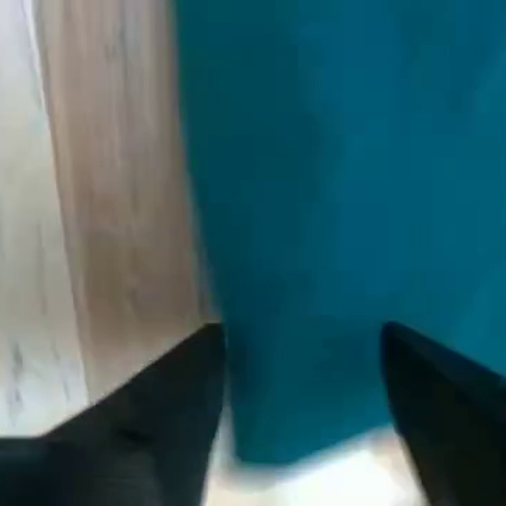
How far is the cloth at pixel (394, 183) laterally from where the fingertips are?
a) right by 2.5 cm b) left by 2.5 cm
a)
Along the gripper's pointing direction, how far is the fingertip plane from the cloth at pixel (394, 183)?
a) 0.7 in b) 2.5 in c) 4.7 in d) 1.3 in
a)
